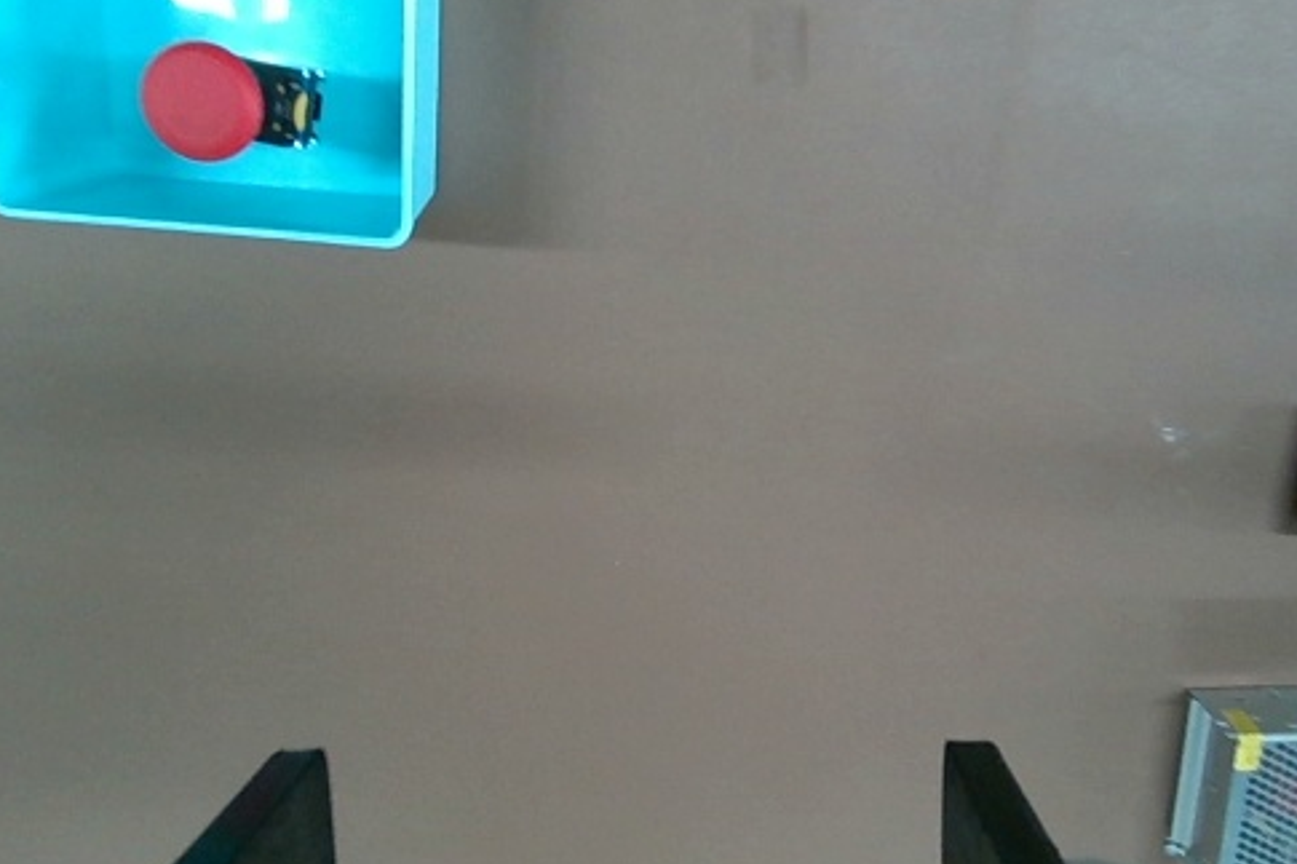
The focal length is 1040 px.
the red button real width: 0.038 meters
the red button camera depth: 0.338 meters
